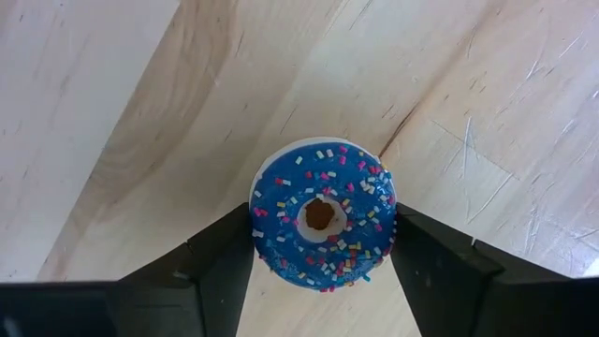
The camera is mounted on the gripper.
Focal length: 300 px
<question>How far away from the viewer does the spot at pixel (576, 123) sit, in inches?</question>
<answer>4.2 inches</answer>
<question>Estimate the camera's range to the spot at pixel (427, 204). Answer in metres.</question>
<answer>0.110 metres</answer>
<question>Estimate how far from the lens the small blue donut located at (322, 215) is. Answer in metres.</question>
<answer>0.092 metres</answer>
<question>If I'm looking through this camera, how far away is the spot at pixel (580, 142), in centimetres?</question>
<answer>10.8 centimetres</answer>
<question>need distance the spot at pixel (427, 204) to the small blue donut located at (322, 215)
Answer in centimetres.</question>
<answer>4.3 centimetres</answer>
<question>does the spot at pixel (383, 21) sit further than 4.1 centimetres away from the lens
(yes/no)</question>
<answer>yes</answer>
